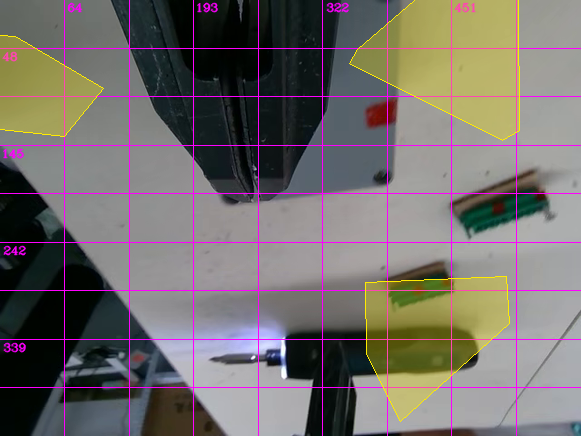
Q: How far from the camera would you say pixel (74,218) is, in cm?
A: 23.3 centimeters
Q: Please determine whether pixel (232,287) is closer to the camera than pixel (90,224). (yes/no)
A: no
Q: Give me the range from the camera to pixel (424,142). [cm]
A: 19.6 centimeters
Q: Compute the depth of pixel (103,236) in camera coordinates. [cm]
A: 24.6 centimeters
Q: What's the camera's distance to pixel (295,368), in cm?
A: 31.1 centimeters
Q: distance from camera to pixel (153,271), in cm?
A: 27.2 centimeters
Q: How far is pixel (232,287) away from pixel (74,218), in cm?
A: 12.3 centimeters
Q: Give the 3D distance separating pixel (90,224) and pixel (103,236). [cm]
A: 1.3 centimeters
